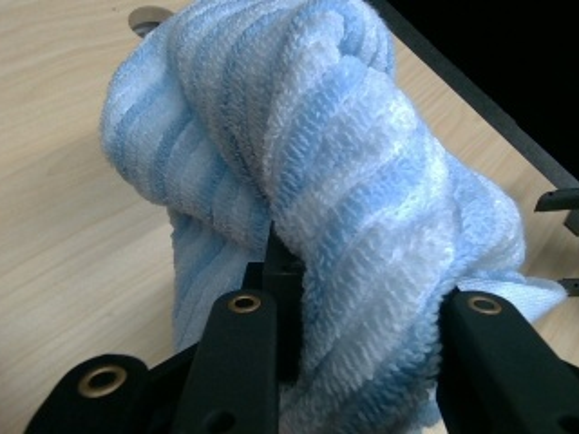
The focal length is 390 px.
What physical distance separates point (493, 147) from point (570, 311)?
0.631 feet

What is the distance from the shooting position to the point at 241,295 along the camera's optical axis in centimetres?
7.7

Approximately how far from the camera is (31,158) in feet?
0.957

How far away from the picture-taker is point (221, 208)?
0.379 ft

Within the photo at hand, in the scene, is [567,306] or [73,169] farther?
[567,306]

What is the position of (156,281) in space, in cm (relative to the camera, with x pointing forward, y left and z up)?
(27.6, 9.2, -4.5)

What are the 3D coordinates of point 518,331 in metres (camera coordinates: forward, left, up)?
(0.063, -0.038, -0.019)

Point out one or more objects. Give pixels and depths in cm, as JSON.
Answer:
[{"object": "towel", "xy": [321, 181], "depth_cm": 8.0}]

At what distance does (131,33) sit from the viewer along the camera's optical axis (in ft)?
1.211

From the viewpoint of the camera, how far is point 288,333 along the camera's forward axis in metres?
0.081

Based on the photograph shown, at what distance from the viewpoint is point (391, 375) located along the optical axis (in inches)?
2.74

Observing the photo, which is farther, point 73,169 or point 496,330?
point 73,169

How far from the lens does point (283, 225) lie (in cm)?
8.4

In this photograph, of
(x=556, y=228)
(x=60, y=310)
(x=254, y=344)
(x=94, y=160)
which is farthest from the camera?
(x=556, y=228)

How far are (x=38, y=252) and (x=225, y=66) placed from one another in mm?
233

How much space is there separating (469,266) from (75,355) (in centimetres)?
24.5

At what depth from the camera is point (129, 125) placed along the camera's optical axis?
123 mm

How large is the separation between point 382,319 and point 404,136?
36 mm
